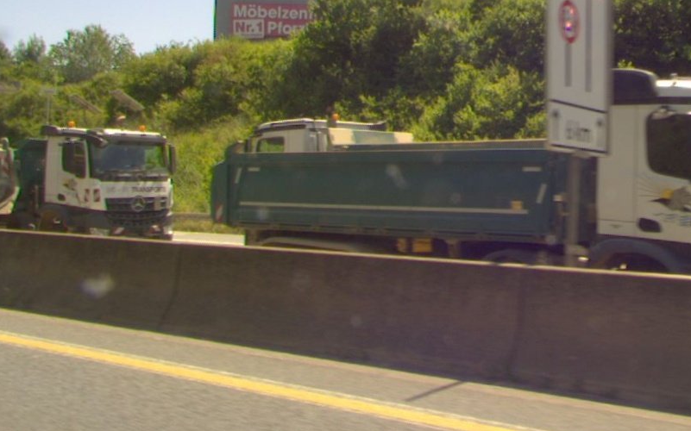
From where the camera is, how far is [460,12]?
4481 cm

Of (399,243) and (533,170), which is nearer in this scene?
(533,170)

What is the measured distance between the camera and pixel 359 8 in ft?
162

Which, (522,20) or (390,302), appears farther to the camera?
(522,20)

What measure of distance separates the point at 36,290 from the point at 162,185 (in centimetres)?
1198

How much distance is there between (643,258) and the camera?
1011cm

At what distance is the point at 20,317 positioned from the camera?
975 centimetres

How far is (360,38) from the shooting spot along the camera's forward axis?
166ft

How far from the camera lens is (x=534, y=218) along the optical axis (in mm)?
10467

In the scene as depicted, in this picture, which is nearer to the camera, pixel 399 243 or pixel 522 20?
pixel 399 243

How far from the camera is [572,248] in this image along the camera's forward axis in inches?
465

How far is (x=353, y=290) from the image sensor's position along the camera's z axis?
742 cm

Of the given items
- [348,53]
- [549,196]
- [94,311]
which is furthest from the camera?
[348,53]

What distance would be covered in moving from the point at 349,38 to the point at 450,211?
39468mm

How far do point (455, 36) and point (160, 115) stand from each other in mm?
25323

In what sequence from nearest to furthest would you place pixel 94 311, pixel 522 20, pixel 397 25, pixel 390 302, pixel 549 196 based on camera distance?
pixel 390 302 → pixel 94 311 → pixel 549 196 → pixel 522 20 → pixel 397 25

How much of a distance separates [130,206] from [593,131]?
51.8 ft

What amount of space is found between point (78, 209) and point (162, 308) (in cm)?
1359

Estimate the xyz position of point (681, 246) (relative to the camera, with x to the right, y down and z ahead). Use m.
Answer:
(3.91, 0.38, 9.45)

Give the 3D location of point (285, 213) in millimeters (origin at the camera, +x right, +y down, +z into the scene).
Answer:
(-849, -36, 13367)

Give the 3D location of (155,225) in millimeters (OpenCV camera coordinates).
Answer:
(-4507, 206, 22272)

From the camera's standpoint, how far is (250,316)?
8137 millimetres

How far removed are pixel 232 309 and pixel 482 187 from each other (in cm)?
404
